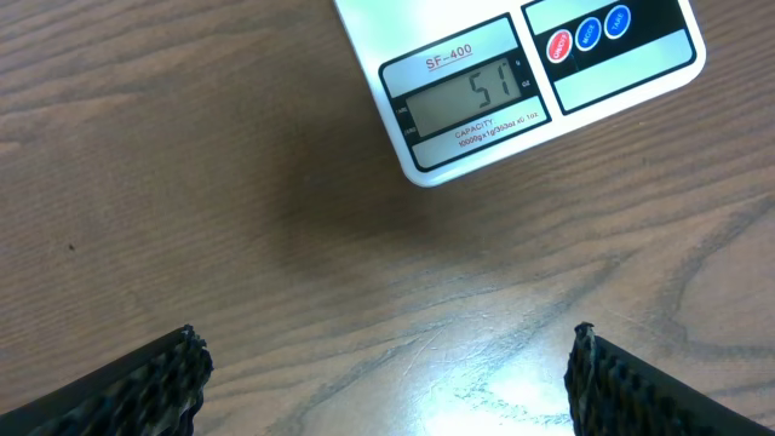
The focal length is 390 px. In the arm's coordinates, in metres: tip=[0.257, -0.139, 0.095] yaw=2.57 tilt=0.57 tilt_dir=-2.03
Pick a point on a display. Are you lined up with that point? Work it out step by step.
Display: at (482, 89)
Going straight down, the gripper lands at: (399, 307)
Offset right in the picture: about 0.039 m
Offset up in the picture: about 0.104 m
Picture right, in the arm's axes = (cos(yaw), sin(yaw)) = (cos(2.57), sin(2.57)) = (-0.841, 0.541)
Picture up, in the arm's axes = (-sin(yaw), cos(yaw)) = (-0.541, -0.841)
Move = offset right * picture right + offset up * picture up = 0.039 * (-0.841, 0.541) + 0.104 * (-0.541, -0.841) = (-0.089, -0.066) m
New position = tip + move = (0.257, -0.139) + (-0.089, -0.066) = (0.168, -0.205) m
Length of the move = sqrt((-0.089)^2 + (-0.066)^2) = 0.111 m
Lined up (within 0.02 m)? 0.111 >= 0.02, so no
